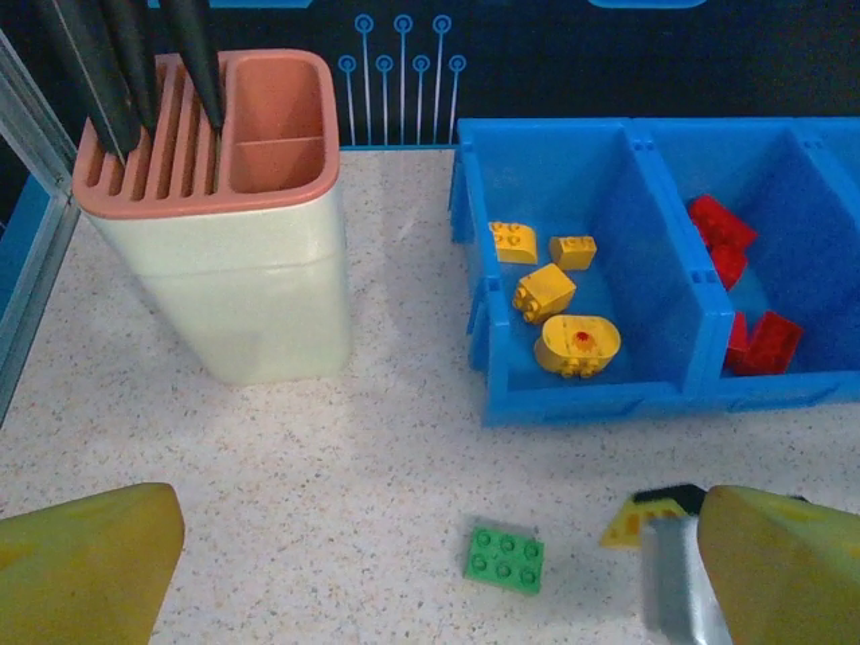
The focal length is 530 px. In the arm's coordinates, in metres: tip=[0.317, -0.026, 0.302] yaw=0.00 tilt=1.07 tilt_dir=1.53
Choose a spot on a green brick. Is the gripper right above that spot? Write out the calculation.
Green brick: pixel (505, 561)
Where the gripper would land: (401, 628)
Offset right in the picture ≈ 0.066 m
Offset up in the picture ≈ 0.039 m
Picture right, in the arm's axes = (cos(yaw), sin(yaw)) = (cos(0.00), sin(0.00)) = (1.000, 0.000)
Picture up, in the arm's axes = (-sin(yaw), cos(yaw)) = (0.000, 1.000)
Move = offset right · picture right + offset up · picture up = 0.066 · (1.000, 0.000) + 0.039 · (0.000, 1.000) = (0.066, 0.039) m
New position = tip + move = (0.317, -0.026) + (0.066, 0.039) = (0.383, 0.013) m
Length of the move = √(0.066² + 0.039²) = 0.077 m
Lined up (within 0.02 m)? 0.077 ≥ 0.02, so no
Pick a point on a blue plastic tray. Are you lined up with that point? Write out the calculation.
Blue plastic tray: pixel (613, 180)
Where the gripper would land: (401, 628)
Offset right in the picture ≈ 0.168 m
Offset up in the picture ≈ 0.337 m
Picture right, in the arm's axes = (cos(yaw), sin(yaw)) = (cos(0.00), sin(0.00)) = (1.000, 0.000)
Picture up, in the arm's axes = (-sin(yaw), cos(yaw)) = (0.000, 1.000)
Move = offset right · picture right + offset up · picture up = 0.168 · (1.000, 0.000) + 0.337 · (0.000, 1.000) = (0.168, 0.337) m
New position = tip + move = (0.317, -0.026) + (0.168, 0.337) = (0.485, 0.311) m
Length of the move = √(0.168² + 0.337²) = 0.377 m
Lined up (within 0.02 m)? 0.377 ≥ 0.02, so no
